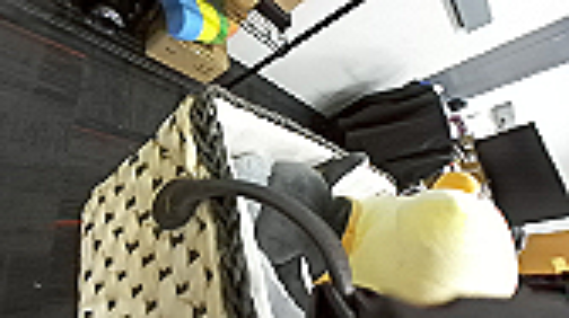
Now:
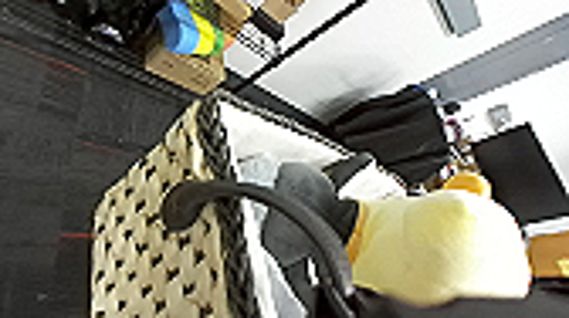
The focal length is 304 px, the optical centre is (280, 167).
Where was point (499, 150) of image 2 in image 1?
[502, 149]
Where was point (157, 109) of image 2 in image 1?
[157, 96]
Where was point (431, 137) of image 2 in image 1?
[435, 133]
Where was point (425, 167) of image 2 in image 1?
[428, 163]
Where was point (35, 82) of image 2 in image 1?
[32, 65]
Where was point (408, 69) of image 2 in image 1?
[414, 63]
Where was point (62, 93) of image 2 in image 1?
[60, 76]
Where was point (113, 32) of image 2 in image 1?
[114, 15]
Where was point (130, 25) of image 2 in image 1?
[132, 8]
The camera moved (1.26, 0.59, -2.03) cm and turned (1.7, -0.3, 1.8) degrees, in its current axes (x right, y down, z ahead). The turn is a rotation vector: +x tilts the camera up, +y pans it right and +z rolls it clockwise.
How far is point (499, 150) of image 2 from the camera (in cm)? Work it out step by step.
Match in image 1: (502, 149)
Lens distortion: small
Without the rotation = (502, 149) rotated by (-1.7, 0.3, -1.8) degrees = (504, 151)
Parallax in x = 504 - 499 = 5 px, too small to triangulate
Depth by eye ≈ 207.8 cm
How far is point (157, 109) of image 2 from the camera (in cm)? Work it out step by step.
Match in image 1: (157, 96)
Lens distortion: small
Without the rotation = (157, 96) rotated by (-1.7, 0.3, -1.8) degrees = (158, 109)
Parallax in x = 158 - 157 = 1 px, too small to triangulate
Depth by eye ≈ 140.3 cm
